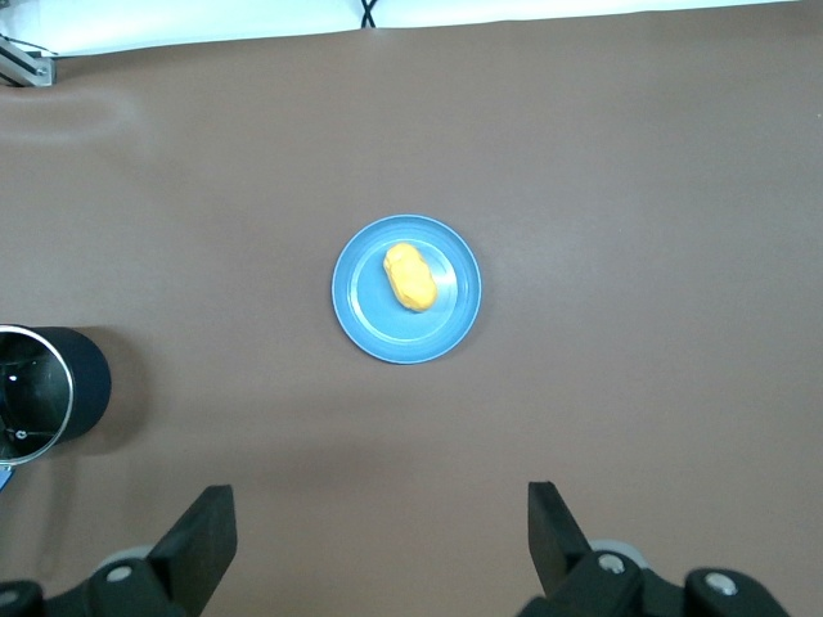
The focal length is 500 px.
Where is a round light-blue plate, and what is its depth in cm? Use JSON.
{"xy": [399, 334], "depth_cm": 67.1}
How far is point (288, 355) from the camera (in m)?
0.68
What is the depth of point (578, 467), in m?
0.67
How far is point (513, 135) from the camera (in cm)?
68.3
